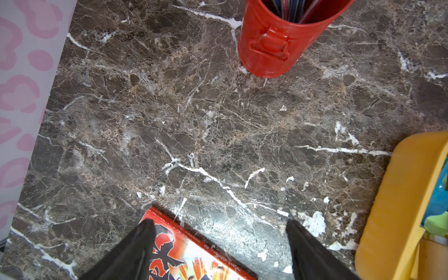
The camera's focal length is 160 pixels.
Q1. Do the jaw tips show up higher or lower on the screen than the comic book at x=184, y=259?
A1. In the 2D image, the jaw tips appear higher than the comic book at x=184, y=259.

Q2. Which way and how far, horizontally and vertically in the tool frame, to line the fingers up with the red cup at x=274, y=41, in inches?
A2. The in-plane displacement from the gripper axis to the red cup at x=274, y=41 amounts to 2.0 in to the right and 3.9 in up.

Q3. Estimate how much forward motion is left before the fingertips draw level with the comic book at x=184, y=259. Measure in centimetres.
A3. Approx. 7.1 cm.

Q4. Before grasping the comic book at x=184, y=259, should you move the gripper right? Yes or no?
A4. no

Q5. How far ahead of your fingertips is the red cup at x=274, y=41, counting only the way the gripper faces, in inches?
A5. Around 4.1 in forward.

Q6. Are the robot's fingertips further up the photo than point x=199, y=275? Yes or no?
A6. Yes.

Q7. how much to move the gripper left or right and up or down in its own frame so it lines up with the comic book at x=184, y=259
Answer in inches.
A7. It's 2.1 in to the left and 6.6 in down in the gripper's frame.

